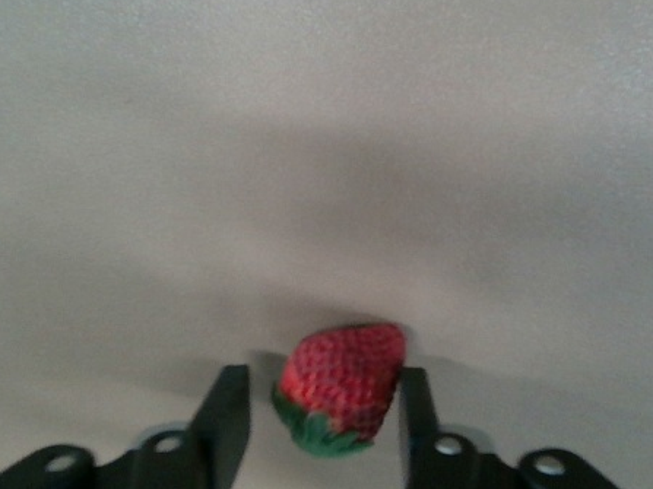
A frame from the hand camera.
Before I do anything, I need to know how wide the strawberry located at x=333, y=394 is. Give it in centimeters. 2.8 cm
